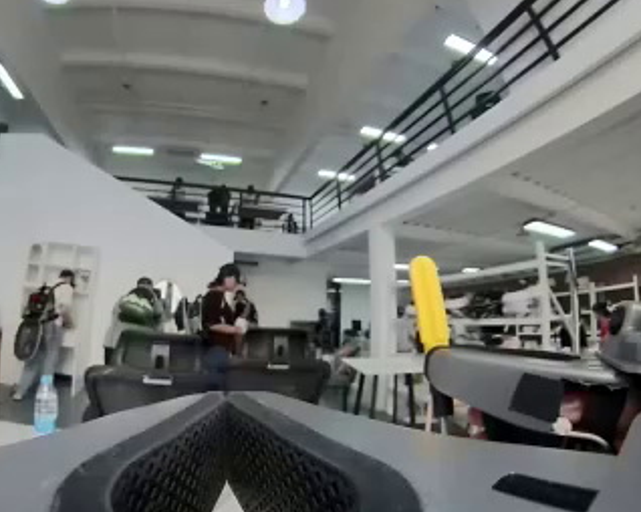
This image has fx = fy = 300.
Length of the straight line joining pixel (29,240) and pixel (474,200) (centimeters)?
550.9cm
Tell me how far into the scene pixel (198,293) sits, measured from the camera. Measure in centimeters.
367.3cm
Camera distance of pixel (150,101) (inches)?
204.3in
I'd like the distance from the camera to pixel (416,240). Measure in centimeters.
497.9cm
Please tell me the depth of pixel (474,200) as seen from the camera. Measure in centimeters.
366.7cm
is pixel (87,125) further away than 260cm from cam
yes
